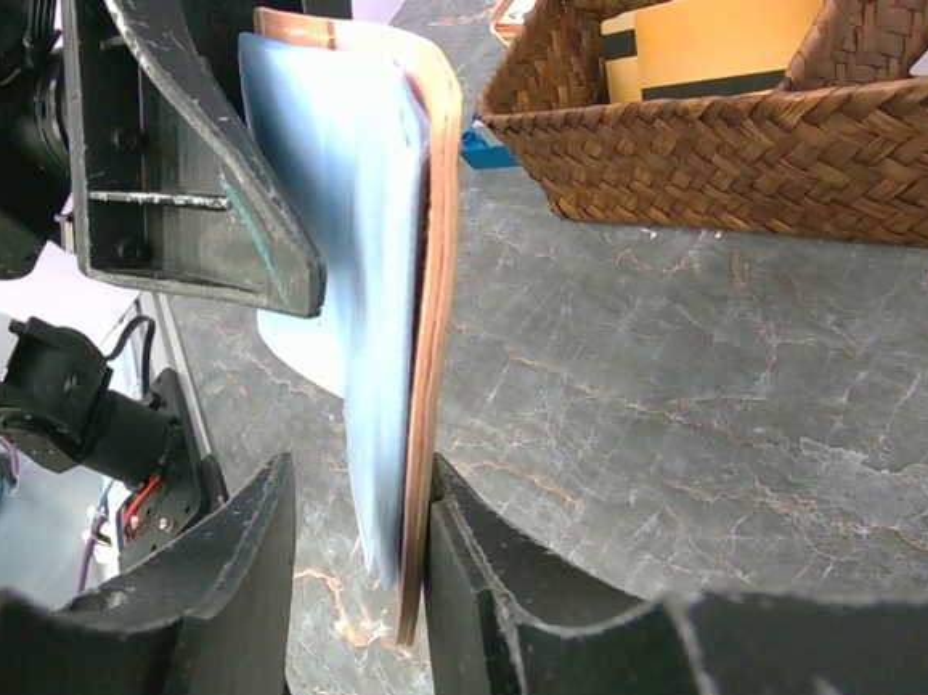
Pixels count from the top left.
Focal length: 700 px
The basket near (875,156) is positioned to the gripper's right.
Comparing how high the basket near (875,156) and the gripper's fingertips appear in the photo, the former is higher.
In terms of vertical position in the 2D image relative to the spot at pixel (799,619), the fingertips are further up.
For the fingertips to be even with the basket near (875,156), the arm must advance 4.2 inches.
